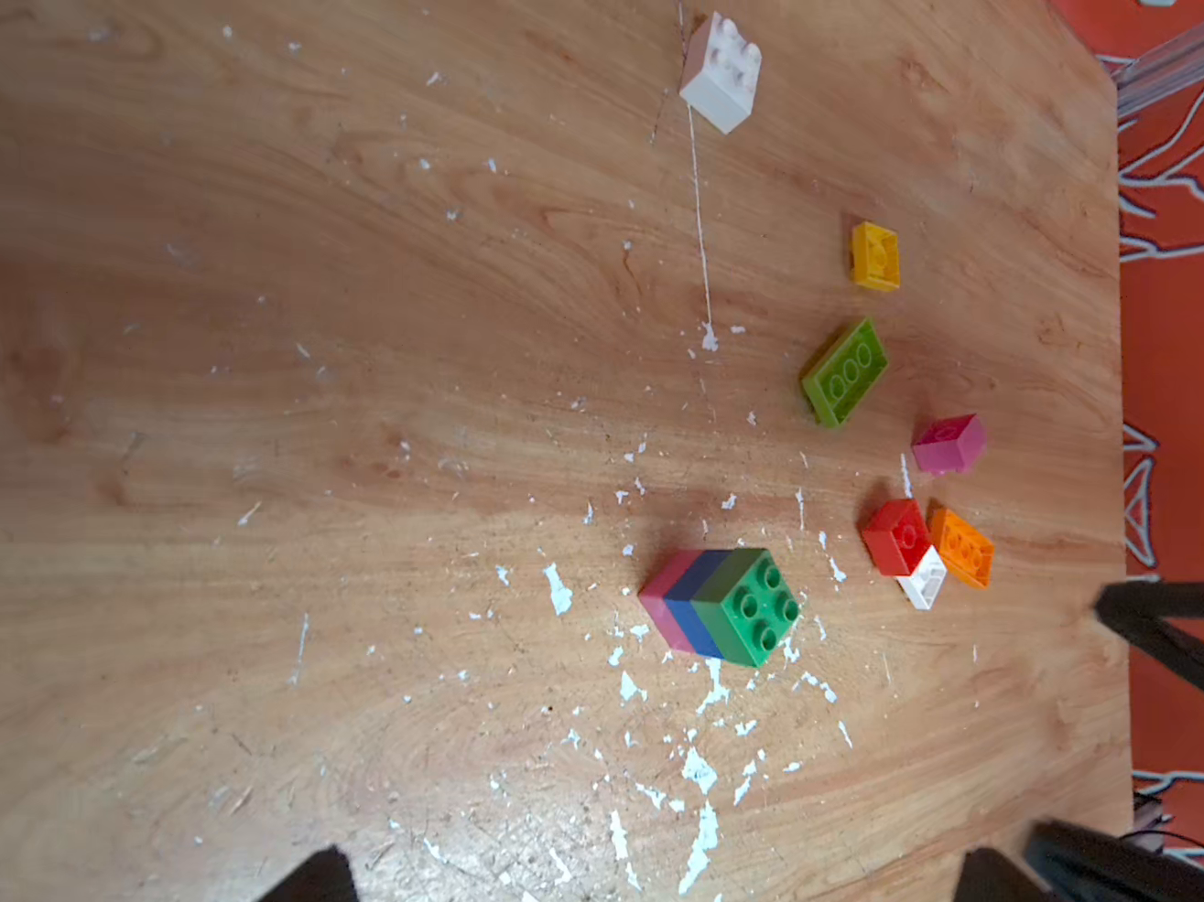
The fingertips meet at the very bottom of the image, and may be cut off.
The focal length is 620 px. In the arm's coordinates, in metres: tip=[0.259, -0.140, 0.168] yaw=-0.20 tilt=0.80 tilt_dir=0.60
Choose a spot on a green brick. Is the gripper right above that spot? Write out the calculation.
Green brick: at (749, 585)
Where the gripper would land: (406, 710)
Error right in the image ≈ 0.111 m
Error up in the image ≈ 0.041 m
Image right, in the arm's axes = (cos(yaw), sin(yaw)) = (cos(-0.20), sin(-0.20)) = (0.980, -0.199)
Image up, in the arm's axes = (-sin(yaw), cos(yaw)) = (0.199, 0.980)
Move = error right × image right + error up × image up = 0.111 × (0.980, -0.199) + 0.041 × (0.199, 0.980) = (0.117, 0.018) m
Goal = tip + move = (0.259, -0.140) + (0.117, 0.018) = (0.376, -0.122) m
Distance to move = √(0.117² + 0.018²) = 0.118 m
Lined up (within 0.02 m)? 0.118 ≥ 0.02, so no
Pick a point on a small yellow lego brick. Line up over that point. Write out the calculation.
Small yellow lego brick: at (872, 241)
Where the gripper would land: (406, 710)
Error right in the image ≈ 0.258 m
Error up in the image ≈ 0.233 m
Image right, in the arm's axes = (cos(yaw), sin(yaw)) = (cos(-0.20), sin(-0.20)) = (0.980, -0.199)
Image up, in the arm's axes = (-sin(yaw), cos(yaw)) = (0.199, 0.980)
Move = error right × image right + error up × image up = 0.258 × (0.980, -0.199) + 0.233 × (0.199, 0.980) = (0.299, 0.177) m
Goal = tip + move = (0.259, -0.140) + (0.299, 0.177) = (0.558, 0.037) m
Distance to move = √(0.299² + 0.177²) = 0.347 m
Lined up before the move (within 0.02 m)? 0.347 ≥ 0.02, so no
